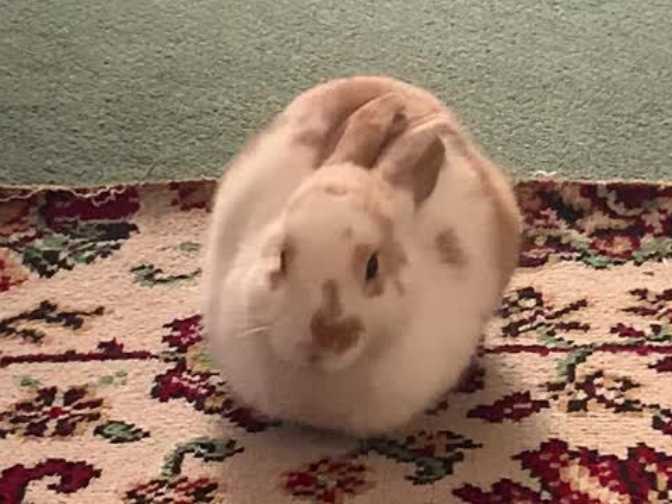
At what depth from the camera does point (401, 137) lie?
4.04 feet

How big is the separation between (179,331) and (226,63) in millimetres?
518

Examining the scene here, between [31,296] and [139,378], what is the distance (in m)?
0.17

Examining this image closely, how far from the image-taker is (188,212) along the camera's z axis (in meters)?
1.60

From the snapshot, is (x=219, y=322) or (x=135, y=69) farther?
(x=135, y=69)

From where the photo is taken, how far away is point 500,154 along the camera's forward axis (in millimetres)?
1699

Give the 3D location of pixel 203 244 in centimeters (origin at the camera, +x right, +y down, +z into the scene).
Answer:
(-13, -1, 151)

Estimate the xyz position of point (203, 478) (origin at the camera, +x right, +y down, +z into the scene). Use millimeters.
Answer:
(-111, 190, 1276)

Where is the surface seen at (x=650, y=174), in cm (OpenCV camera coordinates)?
(34, -9, 166)

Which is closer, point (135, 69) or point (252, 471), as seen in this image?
point (252, 471)

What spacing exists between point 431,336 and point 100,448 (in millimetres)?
303

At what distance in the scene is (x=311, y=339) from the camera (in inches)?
45.2

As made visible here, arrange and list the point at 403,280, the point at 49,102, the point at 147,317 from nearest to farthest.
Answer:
the point at 403,280
the point at 147,317
the point at 49,102

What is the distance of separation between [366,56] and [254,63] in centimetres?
14

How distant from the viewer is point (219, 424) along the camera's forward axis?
4.38 ft

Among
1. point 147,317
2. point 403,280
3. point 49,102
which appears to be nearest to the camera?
point 403,280

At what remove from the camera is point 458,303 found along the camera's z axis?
50.5 inches

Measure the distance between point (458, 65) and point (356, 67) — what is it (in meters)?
0.12

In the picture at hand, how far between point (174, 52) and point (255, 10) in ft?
0.46

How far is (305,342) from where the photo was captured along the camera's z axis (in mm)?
1150

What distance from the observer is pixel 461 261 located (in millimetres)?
1289

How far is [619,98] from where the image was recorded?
1789mm
